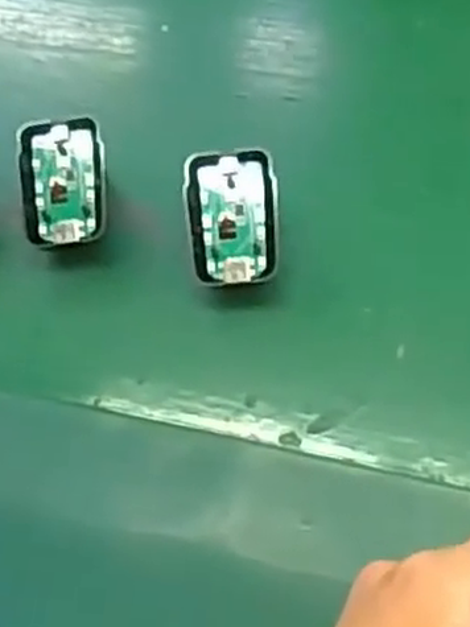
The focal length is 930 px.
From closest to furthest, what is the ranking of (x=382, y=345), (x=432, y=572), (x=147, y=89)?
(x=432, y=572) < (x=382, y=345) < (x=147, y=89)

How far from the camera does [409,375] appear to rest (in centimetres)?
43.1

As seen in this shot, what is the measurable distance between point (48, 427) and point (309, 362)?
12.6 centimetres

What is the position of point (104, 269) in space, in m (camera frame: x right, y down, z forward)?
(-0.069, -0.024, 0.501)

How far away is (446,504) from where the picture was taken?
388 millimetres

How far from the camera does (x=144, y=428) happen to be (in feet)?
1.43

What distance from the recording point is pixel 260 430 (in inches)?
16.88

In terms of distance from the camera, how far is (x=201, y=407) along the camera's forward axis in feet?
1.44

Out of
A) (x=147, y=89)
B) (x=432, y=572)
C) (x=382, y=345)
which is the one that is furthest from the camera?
(x=147, y=89)

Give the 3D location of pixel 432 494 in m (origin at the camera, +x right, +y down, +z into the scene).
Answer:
(0.084, 0.077, 0.393)

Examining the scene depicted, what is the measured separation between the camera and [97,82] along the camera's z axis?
1.872 ft

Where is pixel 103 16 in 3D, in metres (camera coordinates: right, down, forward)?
(-0.083, -0.190, 0.591)

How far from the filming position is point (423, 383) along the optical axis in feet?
1.41

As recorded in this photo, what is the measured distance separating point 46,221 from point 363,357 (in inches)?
7.07

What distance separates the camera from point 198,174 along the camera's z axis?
0.47m

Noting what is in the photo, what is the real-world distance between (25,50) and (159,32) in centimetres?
8.4

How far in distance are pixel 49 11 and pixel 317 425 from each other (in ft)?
1.12

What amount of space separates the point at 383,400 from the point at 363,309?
53 mm

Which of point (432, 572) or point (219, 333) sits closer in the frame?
point (432, 572)

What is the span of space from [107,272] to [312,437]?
0.15 metres

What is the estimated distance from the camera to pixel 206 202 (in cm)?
46.3

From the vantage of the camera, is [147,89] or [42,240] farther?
[147,89]
